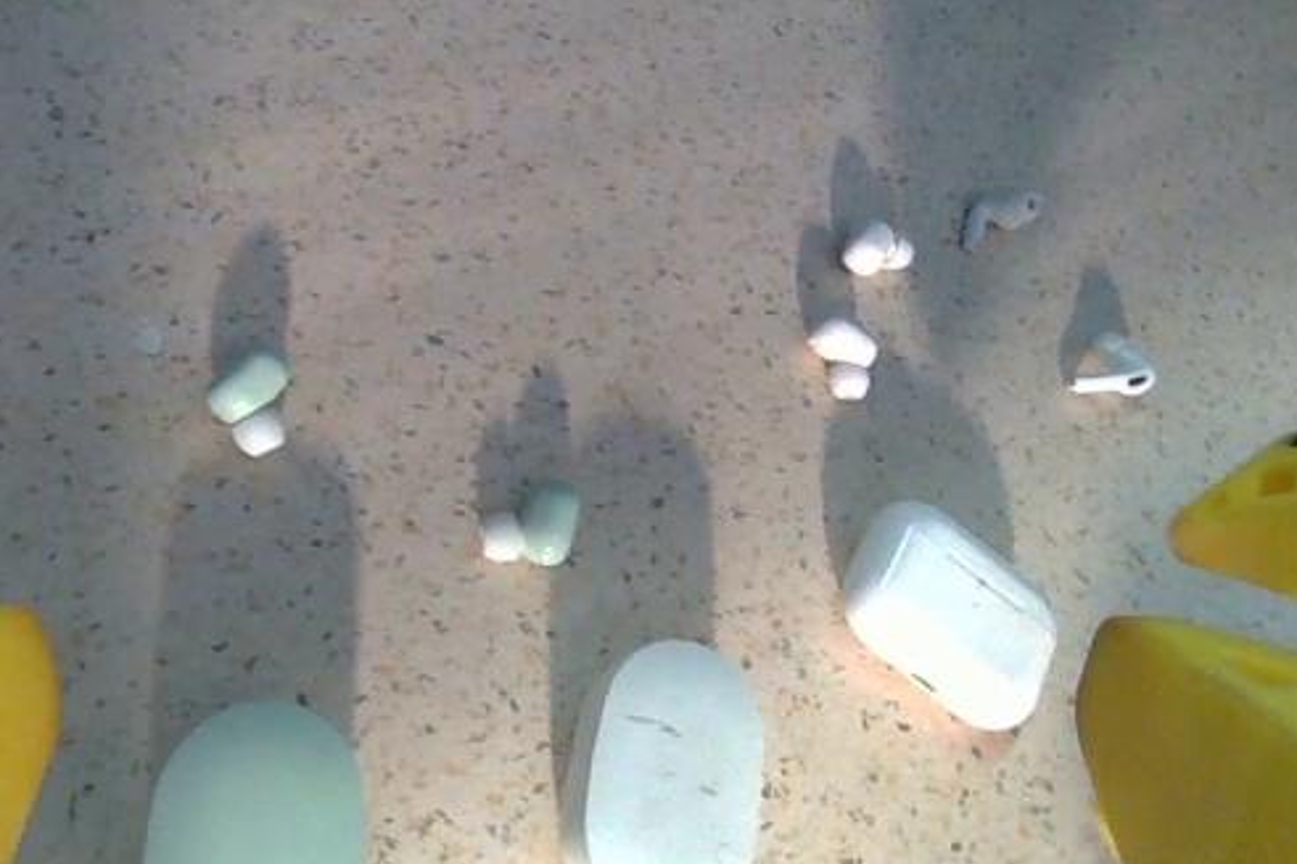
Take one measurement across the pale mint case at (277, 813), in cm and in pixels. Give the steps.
Physical size: about 4.0 cm
Endpoints: (149, 813), (365, 813)
Apparent size = 365 - 149 = 216 px
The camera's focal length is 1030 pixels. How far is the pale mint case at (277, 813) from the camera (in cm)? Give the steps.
Distance = focal length * physical size / apparent size = 1030 * 4.0 / 216 = 19.1 cm
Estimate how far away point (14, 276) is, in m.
0.25
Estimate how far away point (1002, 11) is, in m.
0.45
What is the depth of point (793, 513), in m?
0.29
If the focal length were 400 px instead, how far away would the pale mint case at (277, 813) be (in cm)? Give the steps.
Distance = focal length * physical size / apparent size = 400 * 4.0 / 216 = 7.4 cm
